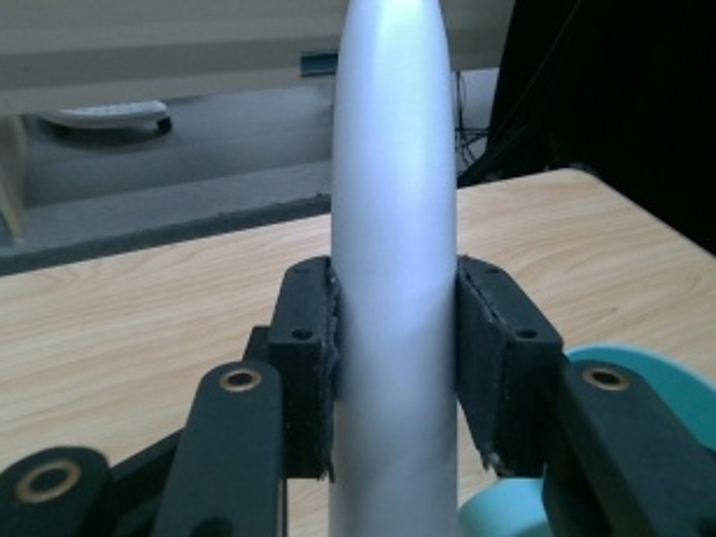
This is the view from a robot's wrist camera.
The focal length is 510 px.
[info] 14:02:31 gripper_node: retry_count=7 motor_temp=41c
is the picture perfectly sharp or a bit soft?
it's a bit soft and grainy, with fine detail not very crisp.
In this photo, does the spot near (x=395, y=281) lie less than 60 millimetres from the point the shot was taken from? (yes/no)
no
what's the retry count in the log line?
it's 7
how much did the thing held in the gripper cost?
i can't tell its price from a photo.
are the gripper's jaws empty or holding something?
holding something
